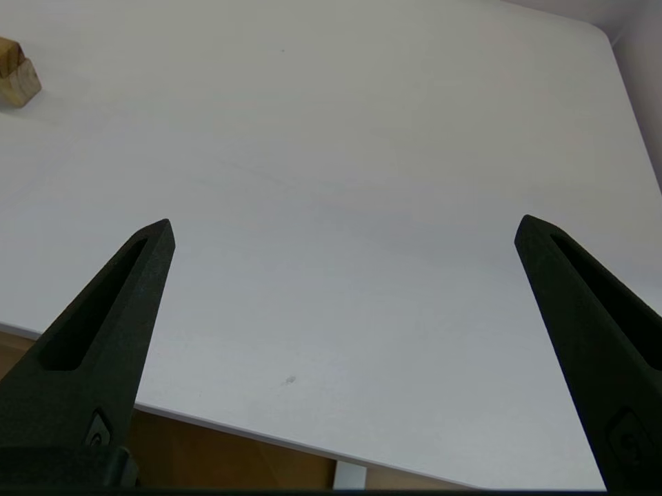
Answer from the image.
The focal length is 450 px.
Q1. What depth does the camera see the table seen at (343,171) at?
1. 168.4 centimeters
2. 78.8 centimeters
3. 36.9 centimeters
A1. 3. 36.9 centimeters

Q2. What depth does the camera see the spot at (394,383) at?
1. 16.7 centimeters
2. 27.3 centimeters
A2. 2. 27.3 centimeters

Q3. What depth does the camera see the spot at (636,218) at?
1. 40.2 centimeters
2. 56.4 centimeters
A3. 1. 40.2 centimeters

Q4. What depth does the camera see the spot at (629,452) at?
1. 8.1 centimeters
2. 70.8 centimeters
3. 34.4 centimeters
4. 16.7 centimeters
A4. 1. 8.1 centimeters

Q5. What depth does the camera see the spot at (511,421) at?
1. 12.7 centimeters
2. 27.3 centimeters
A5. 2. 27.3 centimeters

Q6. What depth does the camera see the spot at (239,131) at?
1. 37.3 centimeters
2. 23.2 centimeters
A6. 1. 37.3 centimeters

